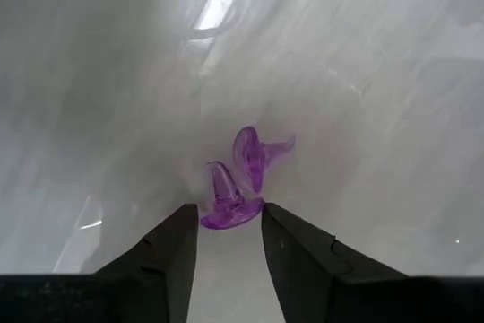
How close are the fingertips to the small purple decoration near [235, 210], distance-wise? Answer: 0.6 centimeters
